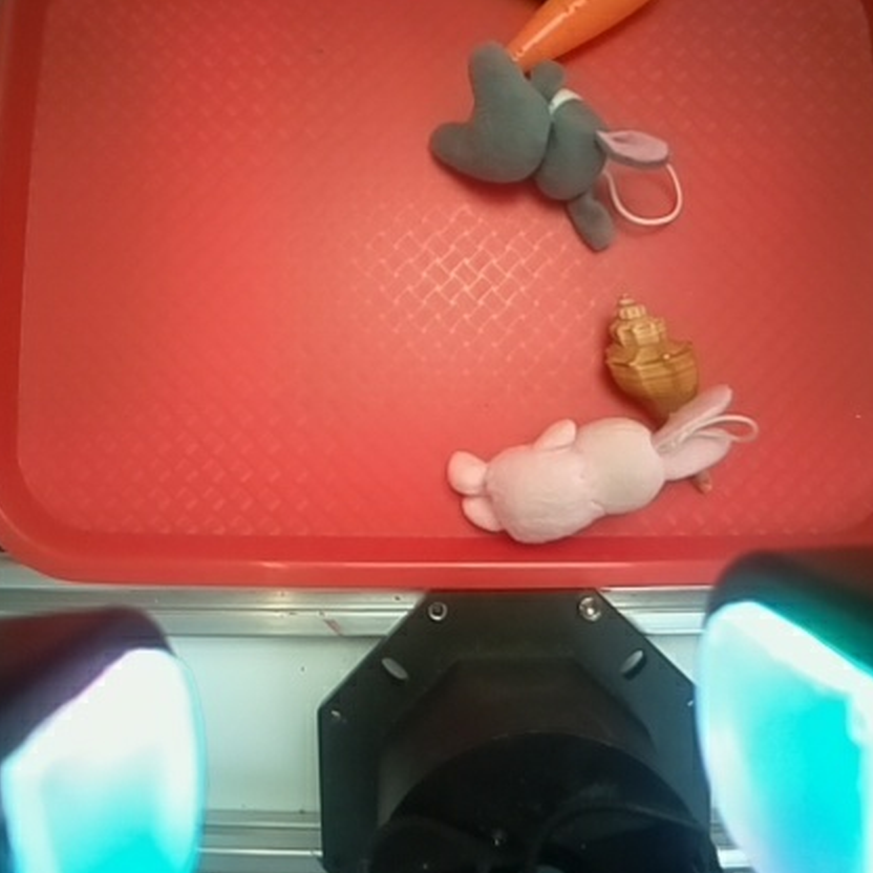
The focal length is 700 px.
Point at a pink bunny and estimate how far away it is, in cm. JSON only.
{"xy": [580, 475], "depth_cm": 25.2}
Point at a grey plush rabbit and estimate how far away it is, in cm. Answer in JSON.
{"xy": [531, 139], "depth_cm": 25.6}
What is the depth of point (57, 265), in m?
0.28
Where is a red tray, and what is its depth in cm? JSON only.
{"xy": [240, 213], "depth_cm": 28.8}
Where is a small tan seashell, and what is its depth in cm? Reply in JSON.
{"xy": [651, 359], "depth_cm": 26.1}
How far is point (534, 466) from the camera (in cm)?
25.4
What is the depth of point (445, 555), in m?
0.27
